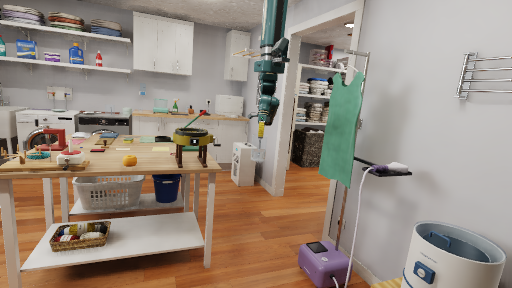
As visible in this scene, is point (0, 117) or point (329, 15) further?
point (0, 117)

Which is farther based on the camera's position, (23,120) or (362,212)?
(23,120)

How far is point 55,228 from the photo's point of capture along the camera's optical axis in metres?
1.989

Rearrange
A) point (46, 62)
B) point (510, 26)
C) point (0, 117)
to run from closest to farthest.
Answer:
point (510, 26)
point (0, 117)
point (46, 62)

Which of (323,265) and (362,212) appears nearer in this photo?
(323,265)

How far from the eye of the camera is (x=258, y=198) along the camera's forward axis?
3.363 meters

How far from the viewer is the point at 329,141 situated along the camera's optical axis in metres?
1.858

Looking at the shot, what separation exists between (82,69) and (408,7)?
12.844ft

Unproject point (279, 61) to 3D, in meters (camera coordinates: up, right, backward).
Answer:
(0.548, 0.156, -1.723)

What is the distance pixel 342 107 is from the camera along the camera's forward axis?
1.737 metres

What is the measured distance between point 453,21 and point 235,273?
2117 mm

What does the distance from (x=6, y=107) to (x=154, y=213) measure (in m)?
2.695

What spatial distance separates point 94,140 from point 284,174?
218.9 centimetres

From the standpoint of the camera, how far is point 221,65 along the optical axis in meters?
4.534

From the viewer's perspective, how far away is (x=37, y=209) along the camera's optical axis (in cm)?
259.8

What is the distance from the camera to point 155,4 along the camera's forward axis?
349.1 cm

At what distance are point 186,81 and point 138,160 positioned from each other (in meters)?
2.852

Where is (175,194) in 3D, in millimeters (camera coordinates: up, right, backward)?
(-510, -813, -2623)

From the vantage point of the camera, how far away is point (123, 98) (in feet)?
13.406

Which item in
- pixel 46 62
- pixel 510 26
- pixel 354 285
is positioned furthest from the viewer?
pixel 46 62

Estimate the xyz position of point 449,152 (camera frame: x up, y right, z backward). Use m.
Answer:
(-0.047, 1.073, -1.440)

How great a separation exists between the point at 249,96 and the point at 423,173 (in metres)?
3.177

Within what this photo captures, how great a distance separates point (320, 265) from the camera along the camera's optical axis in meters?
1.809
